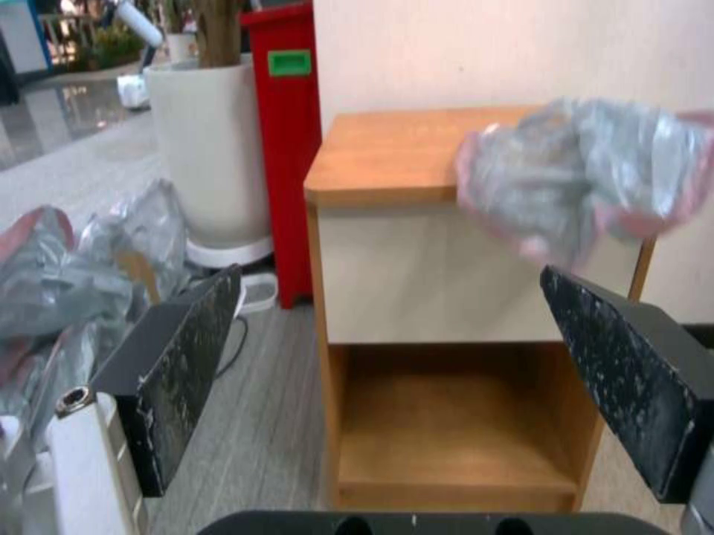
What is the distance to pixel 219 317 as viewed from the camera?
0.357ft

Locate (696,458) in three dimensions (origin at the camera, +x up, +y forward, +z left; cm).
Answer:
(-2.9, 7.1, -6.8)

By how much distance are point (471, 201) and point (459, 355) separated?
17.78 inches

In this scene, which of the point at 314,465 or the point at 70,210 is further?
the point at 70,210

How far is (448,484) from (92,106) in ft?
14.513

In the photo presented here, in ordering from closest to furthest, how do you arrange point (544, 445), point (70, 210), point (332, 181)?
point (332, 181) → point (544, 445) → point (70, 210)

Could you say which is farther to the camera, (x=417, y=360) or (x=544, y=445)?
(x=417, y=360)

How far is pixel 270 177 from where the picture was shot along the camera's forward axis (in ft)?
2.946

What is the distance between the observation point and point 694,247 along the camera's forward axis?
30.26 inches

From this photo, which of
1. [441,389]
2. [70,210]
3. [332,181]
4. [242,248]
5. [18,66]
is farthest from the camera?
[18,66]

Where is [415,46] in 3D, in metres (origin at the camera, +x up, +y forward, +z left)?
(0.297, 0.653, -0.106)

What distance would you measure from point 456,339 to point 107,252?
0.829m

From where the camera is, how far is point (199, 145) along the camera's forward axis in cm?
94.9

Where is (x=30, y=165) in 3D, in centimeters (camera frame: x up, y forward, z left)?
(46.7, 222.8, 201.7)

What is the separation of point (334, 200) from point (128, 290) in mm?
549

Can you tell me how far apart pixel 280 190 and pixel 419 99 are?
1.293 ft

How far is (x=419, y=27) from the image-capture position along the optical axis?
0.642 m

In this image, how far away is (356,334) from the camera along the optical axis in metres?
0.460

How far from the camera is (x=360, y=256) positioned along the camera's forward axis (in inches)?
16.43

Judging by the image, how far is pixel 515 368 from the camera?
72.6 centimetres

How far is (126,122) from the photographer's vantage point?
119.00 inches

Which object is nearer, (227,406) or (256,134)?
(227,406)

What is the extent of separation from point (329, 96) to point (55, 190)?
195.2cm
